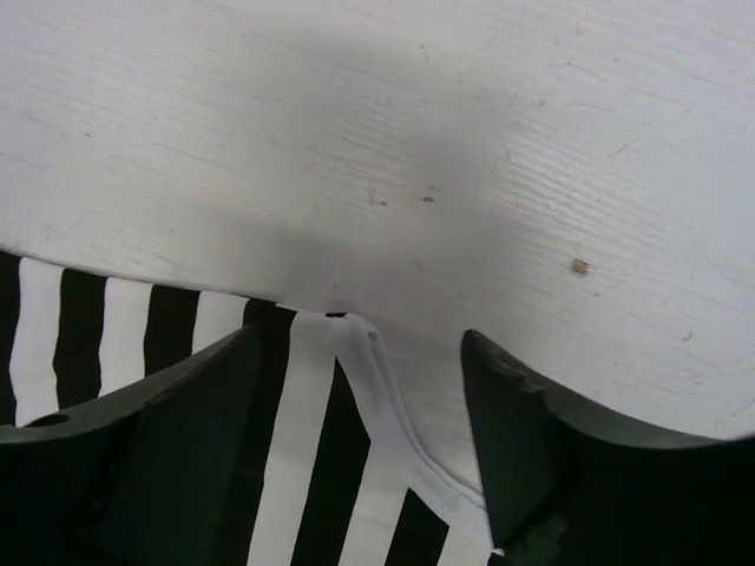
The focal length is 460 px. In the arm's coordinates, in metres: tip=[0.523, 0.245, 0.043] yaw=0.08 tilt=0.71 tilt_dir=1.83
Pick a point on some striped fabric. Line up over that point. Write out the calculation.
Striped fabric: at (83, 335)
Where the gripper would land: (368, 326)
Error right in the image ≈ -0.117 m
Error up in the image ≈ -0.010 m
Image right, in the arm's axes = (cos(yaw), sin(yaw)) = (cos(0.08), sin(0.08)) = (0.997, 0.080)
Image up, in the arm's axes = (-sin(yaw), cos(yaw)) = (-0.080, 0.997)
Move = error right × image right + error up × image up = -0.117 × (0.997, 0.080) + (-0.010) × (-0.080, 0.997) = (-0.116, -0.019) m
New position = tip + move = (0.523, 0.245) + (-0.116, -0.019) = (0.407, 0.226) m
Distance to move = √((-0.116)² + (-0.019)²) = 0.118 m
Already lined up (within 0.02 m)? 0.118 ≥ 0.02, so no
